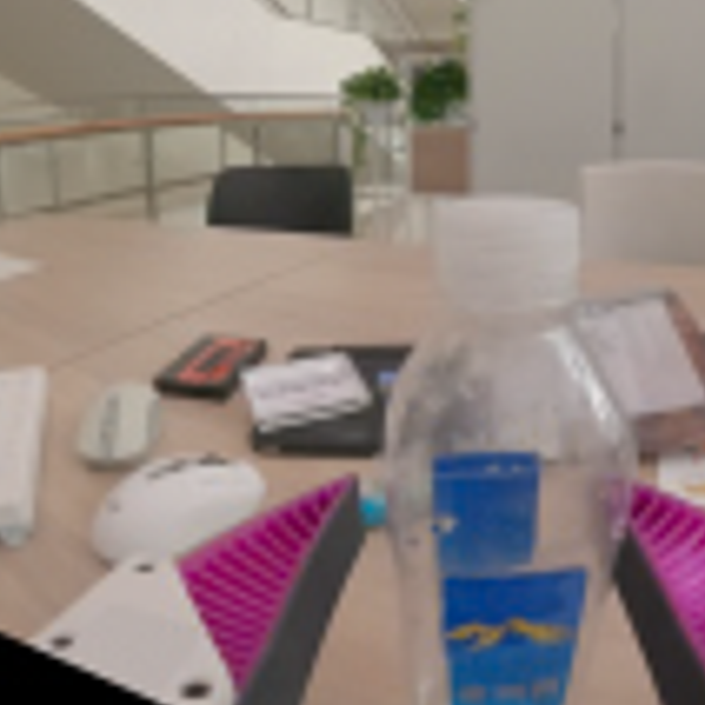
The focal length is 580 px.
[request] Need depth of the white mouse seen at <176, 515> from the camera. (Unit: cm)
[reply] Approximately 31.6 centimeters
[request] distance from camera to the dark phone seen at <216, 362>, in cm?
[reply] Approximately 55.5 centimeters
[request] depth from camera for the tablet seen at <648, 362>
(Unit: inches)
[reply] Approximately 17.6 inches
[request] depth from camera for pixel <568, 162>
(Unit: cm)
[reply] Approximately 263.5 centimeters
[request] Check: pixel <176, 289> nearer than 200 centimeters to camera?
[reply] Yep
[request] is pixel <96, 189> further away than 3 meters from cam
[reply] Yep
